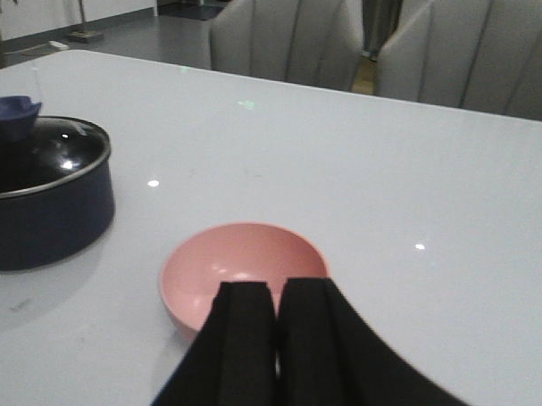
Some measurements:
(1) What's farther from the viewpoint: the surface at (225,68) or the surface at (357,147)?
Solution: The surface at (225,68)
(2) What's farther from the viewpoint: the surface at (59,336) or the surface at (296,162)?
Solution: The surface at (296,162)
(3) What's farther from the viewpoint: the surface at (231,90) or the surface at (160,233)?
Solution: The surface at (231,90)
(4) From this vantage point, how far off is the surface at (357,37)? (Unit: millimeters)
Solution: About 1212 millimeters
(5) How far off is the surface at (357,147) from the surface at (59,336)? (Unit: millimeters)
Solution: About 482 millimeters
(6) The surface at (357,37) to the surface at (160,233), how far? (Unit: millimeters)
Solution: About 951 millimeters
